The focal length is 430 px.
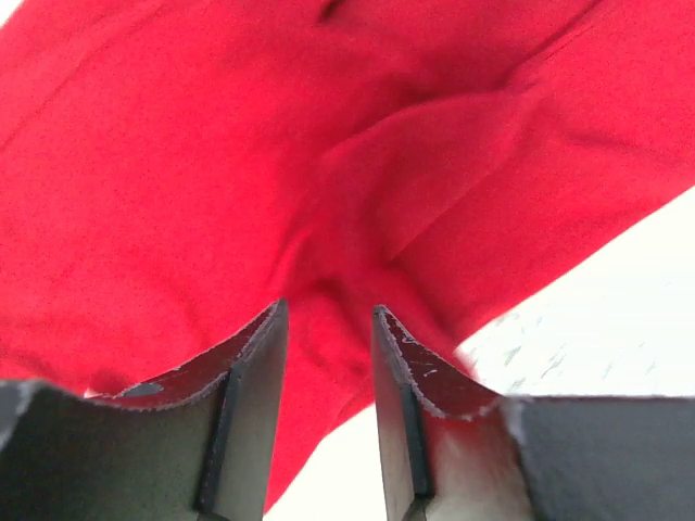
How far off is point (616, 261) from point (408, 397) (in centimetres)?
21.7

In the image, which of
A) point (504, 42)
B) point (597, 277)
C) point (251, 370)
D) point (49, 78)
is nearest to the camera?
point (251, 370)

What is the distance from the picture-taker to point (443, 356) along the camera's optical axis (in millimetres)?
228

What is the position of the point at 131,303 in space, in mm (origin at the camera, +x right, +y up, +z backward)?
(-111, -21, -220)

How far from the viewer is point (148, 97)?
18.2cm

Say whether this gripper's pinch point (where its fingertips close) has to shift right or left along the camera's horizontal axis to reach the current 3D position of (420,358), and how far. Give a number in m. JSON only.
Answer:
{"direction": "right", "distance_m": 0.023}

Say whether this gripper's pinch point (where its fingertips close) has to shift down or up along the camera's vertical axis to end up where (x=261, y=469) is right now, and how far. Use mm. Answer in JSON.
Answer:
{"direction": "down", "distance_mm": 35}

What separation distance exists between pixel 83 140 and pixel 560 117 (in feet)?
0.735

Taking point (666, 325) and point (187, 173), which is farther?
point (666, 325)

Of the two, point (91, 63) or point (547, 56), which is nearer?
point (91, 63)

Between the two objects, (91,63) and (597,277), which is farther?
(597,277)

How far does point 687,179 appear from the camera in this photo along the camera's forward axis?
8.44 inches

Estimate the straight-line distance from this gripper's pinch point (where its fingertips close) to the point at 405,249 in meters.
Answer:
0.085

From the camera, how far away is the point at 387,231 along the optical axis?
8.60 inches

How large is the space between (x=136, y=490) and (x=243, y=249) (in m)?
0.171

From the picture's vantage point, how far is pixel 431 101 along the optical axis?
7.87 inches

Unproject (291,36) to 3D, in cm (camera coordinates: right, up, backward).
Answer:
(-2.2, 9.3, -17.2)

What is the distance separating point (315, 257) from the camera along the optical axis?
220 millimetres

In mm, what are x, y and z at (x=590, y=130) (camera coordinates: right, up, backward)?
(119, 65, -206)

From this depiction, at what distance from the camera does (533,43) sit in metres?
0.198

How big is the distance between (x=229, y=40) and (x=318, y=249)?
10.2 centimetres

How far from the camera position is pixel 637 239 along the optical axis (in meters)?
0.233

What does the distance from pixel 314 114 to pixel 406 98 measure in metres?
0.043

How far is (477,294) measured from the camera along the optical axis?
0.223 m

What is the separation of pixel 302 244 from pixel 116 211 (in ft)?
0.296

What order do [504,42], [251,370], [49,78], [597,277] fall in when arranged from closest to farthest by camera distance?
[251,370]
[49,78]
[504,42]
[597,277]

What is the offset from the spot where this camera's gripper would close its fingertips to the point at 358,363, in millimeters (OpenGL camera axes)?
(13, -34, -70)
